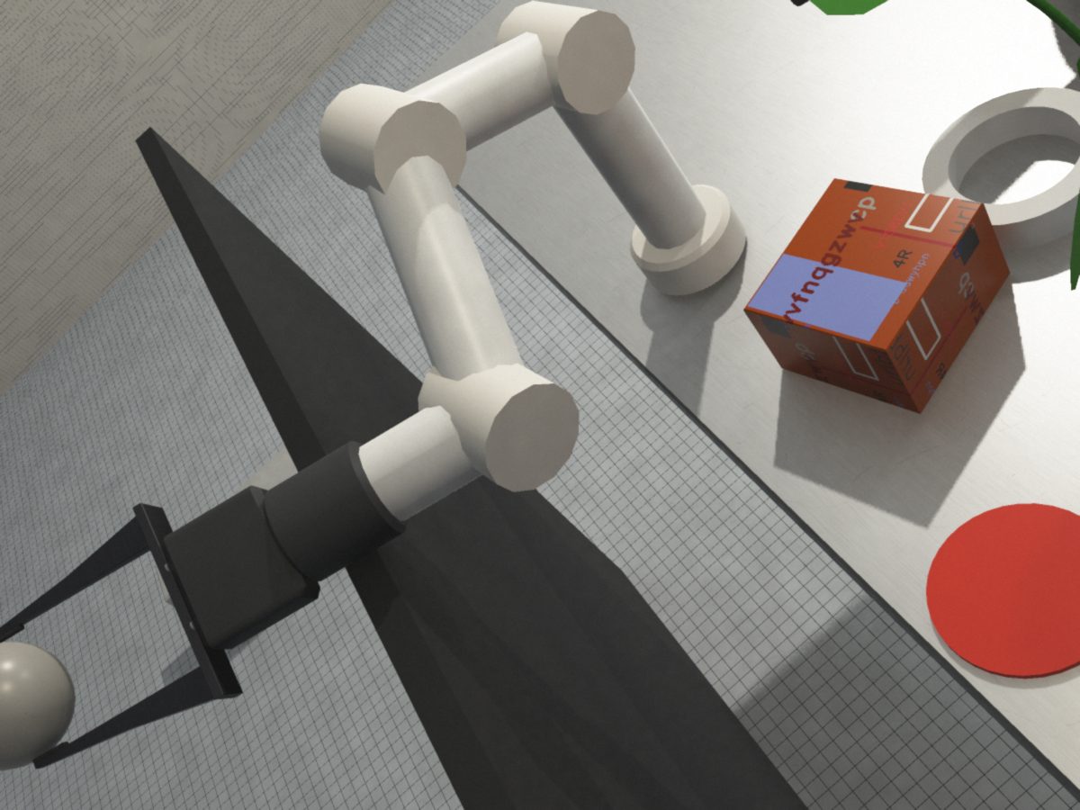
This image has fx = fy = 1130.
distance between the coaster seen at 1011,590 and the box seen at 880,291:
6.8 inches
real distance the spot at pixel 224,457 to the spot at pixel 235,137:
46.9 inches
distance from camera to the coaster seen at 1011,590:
21.6 inches
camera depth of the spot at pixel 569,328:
83.4 inches
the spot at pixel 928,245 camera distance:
24.3 inches
